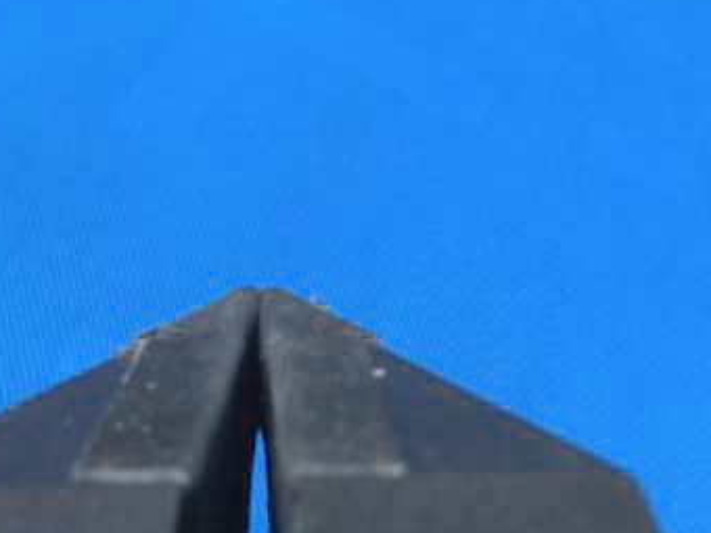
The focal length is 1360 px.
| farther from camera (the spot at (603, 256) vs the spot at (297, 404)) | the spot at (603, 256) |
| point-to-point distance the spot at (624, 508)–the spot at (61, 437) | 1.7 in |
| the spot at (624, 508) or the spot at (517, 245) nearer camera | the spot at (624, 508) |
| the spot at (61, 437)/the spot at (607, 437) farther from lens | the spot at (607, 437) |
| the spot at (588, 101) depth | 13.4 in |
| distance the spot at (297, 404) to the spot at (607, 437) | 6.8 in |
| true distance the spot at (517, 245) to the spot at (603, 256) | 0.8 in |
